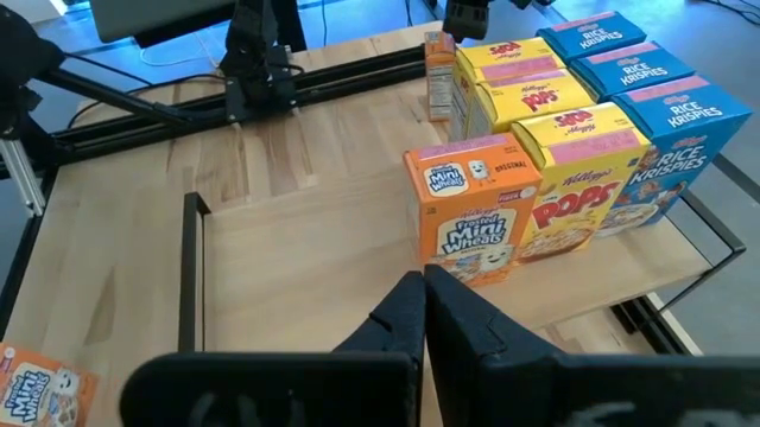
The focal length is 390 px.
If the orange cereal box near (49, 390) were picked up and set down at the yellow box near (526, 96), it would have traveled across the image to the right.
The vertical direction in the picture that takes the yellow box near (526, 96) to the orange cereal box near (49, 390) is down.
